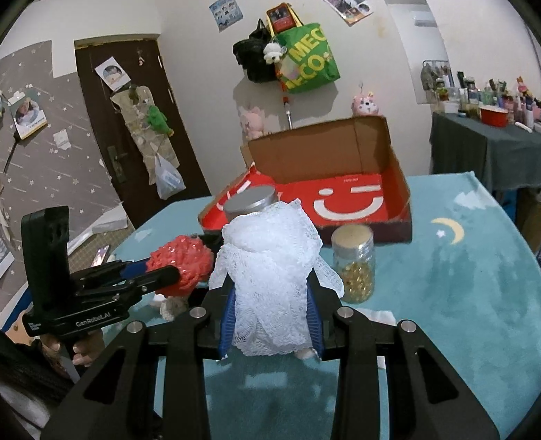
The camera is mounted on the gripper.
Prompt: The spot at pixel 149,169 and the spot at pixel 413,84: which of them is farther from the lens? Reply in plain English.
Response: The spot at pixel 149,169 is deeper.

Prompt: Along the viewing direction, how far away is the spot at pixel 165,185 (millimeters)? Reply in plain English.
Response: It's roughly 1349 mm from the lens.

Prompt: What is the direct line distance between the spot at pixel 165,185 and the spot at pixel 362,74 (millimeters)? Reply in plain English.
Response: 1450 mm or so.

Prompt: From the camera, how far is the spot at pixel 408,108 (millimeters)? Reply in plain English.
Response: Estimated at 940 mm.

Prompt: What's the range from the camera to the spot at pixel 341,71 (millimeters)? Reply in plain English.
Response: Roughly 984 mm from the viewpoint.

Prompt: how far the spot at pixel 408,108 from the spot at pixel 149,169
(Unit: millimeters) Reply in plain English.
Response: That's roughly 1727 mm.

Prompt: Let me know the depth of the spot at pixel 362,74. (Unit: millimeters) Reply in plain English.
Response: Close to 950 mm.

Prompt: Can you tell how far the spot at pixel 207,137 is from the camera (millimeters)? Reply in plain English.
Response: Depth: 1610 mm.

